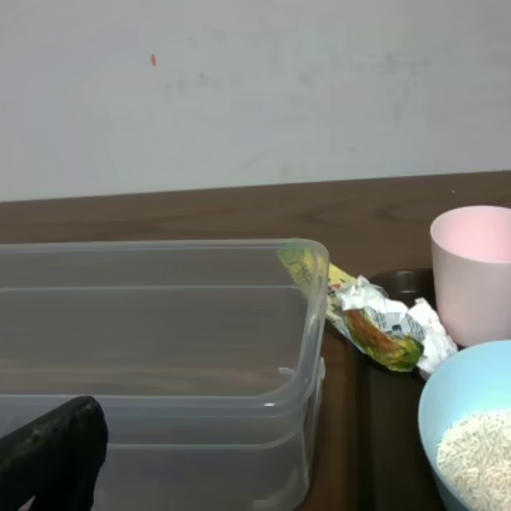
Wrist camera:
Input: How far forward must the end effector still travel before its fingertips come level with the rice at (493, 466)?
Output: I'd say 9.5 centimeters.
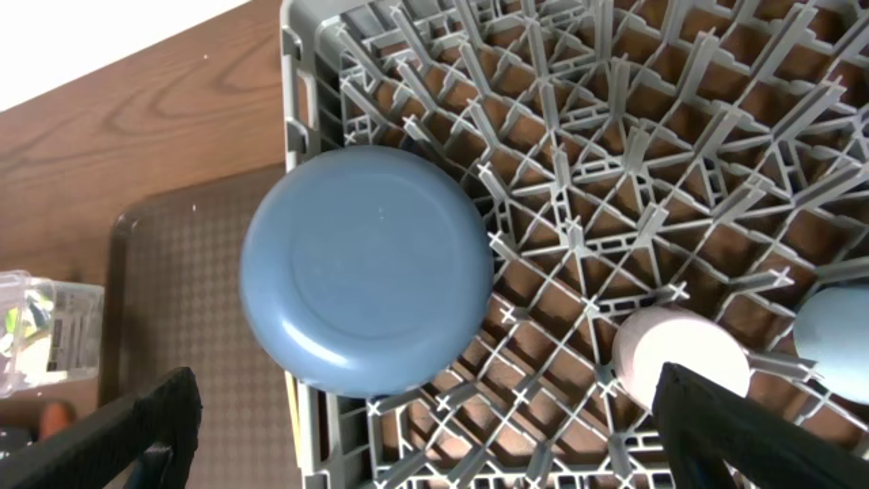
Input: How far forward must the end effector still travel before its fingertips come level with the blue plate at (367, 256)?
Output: I'd say 20.4 centimeters.
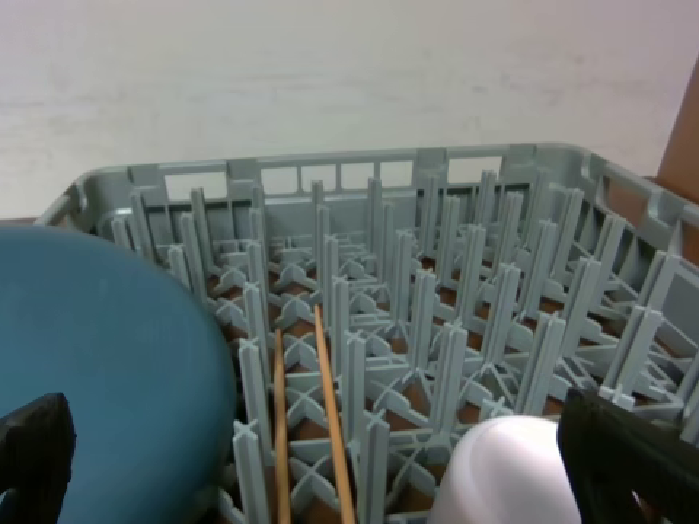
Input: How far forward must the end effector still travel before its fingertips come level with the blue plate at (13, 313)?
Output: I'd say 10.3 centimeters.
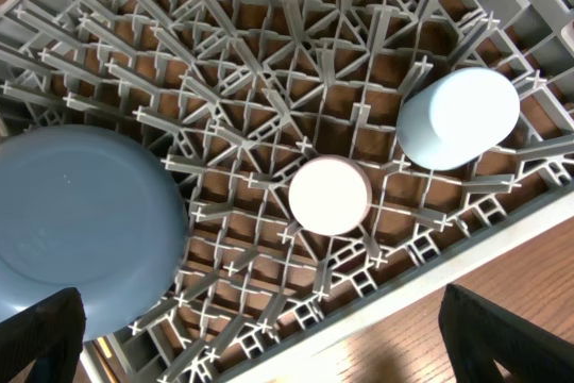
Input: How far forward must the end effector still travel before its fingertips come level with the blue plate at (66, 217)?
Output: I'd say 17.7 centimeters.
